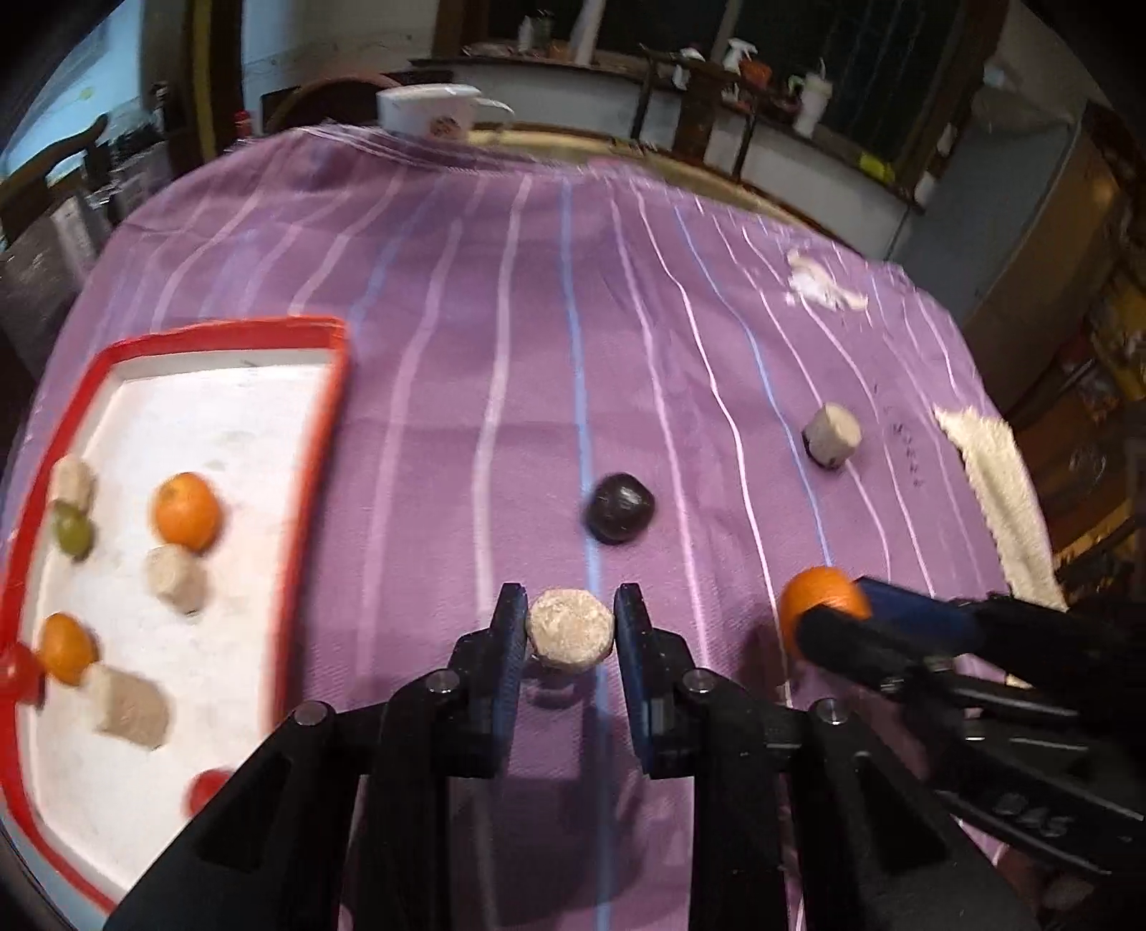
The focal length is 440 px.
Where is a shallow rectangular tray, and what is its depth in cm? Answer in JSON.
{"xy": [316, 459], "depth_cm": 14.7}
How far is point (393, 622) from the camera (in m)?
0.14
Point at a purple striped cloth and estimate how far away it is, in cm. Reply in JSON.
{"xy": [502, 323], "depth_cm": 23.8}
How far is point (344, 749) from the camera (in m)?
0.06
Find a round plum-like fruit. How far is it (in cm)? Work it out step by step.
Position in the image: (620, 509)
Opposite edges: (593, 486), (641, 534)
Apparent size = √((641 − 593)² + (534 − 486)²) = 68 px
Actual size ≈ 2.7 cm
Distance = focal length × actual size ÷ apparent size = 440 × 2.7 ÷ 68 = 17.5 cm
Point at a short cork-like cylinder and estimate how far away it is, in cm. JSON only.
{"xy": [571, 629], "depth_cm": 10.8}
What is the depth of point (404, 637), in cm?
14.3
